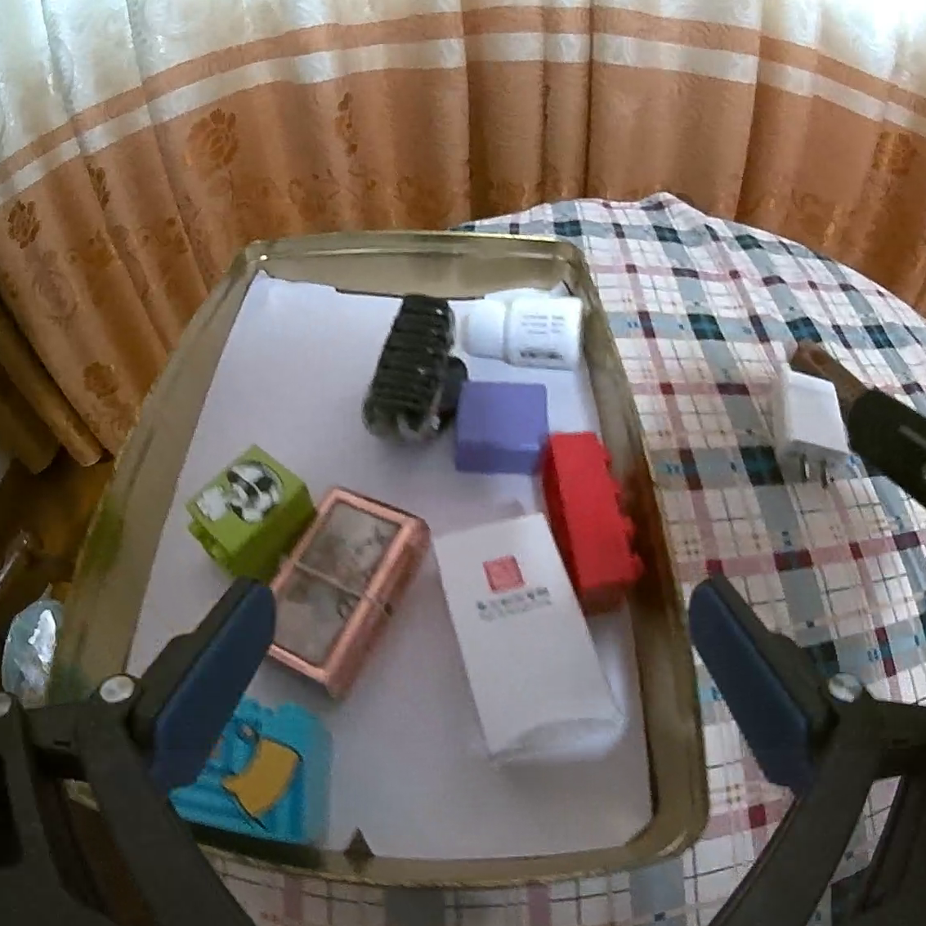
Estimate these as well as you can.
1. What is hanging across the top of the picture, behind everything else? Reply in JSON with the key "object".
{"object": "curtain"}
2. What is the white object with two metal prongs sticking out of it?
It is a white plug, like a small power adapter.
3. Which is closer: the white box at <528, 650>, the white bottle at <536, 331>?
The white box
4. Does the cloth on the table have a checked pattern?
Yes, it's checked.
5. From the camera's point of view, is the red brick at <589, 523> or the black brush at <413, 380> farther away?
The black brush
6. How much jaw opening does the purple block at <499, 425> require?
3.9 cm
